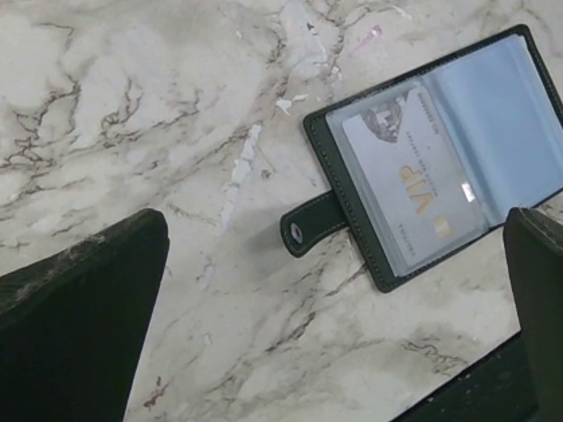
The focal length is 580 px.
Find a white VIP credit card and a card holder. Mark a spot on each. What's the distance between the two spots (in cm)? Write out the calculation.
White VIP credit card: pixel (398, 135), depth ≈ 31.8 cm
Card holder: pixel (446, 148), depth ≈ 32.7 cm
Gap in the image plane ≈ 2.9 cm
Depth gap = 32.7 - 31.8 = 0.9 cm
Distance = sqrt(gap in the image plane^2 + depth gap^2) = sqrt(2.9^2 + 0.9^2) = 3.0 cm
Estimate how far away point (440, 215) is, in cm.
32.1
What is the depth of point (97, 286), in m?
0.108
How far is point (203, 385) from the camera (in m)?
0.278
